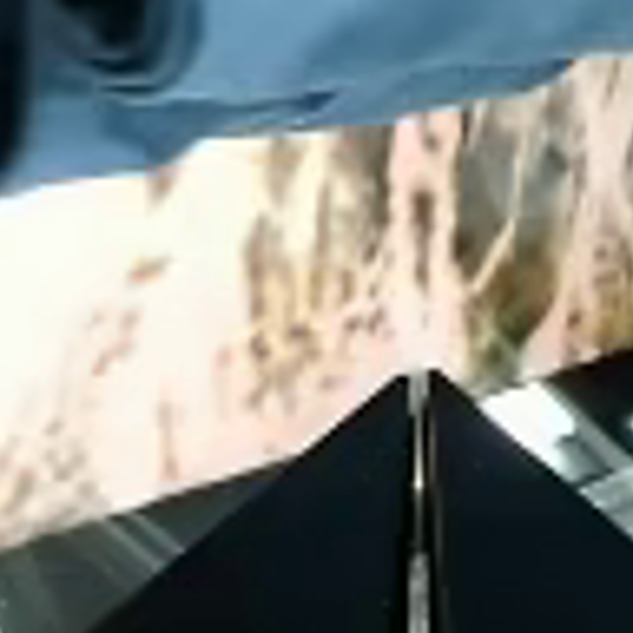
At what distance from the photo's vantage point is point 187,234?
0.347 metres

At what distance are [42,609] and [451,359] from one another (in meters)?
0.125

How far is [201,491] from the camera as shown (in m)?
0.379

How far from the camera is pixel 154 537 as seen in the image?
374 millimetres

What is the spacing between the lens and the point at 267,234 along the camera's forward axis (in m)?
0.361

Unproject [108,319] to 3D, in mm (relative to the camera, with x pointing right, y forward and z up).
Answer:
(-44, 342, -1)

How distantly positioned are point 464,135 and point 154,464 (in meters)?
0.110

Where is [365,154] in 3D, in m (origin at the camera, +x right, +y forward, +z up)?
(0.012, 0.371, 0.038)

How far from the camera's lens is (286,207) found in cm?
36.2

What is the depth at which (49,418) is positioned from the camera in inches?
13.42

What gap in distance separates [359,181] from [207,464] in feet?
0.247

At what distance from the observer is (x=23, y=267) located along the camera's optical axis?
32.1 centimetres

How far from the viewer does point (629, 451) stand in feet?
1.602

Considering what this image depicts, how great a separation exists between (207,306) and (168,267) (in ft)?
0.054

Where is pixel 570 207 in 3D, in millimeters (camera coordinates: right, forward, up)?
(69, 427, 29)

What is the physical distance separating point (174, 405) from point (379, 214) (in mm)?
67

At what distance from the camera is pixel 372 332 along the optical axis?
0.395 m

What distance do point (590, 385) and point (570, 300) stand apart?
0.037m
